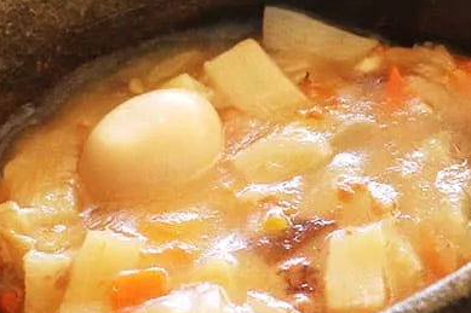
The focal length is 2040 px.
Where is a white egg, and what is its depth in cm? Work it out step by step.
Position in the image: (150, 146)
Edges: (81, 179), (218, 115)
Size in pixels = sqrt((218 - 81)**2 + (179 - 115)**2) = 151 px
Physical size ~ 2.8 cm
Depth = focal length * physical size / size in pixels = 2040 * 2.8 / 151 = 37.8 cm
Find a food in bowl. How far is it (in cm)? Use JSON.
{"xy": [236, 201], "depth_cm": 36.9}
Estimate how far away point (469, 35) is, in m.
0.389
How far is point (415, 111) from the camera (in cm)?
37.9
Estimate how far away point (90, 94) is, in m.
0.401
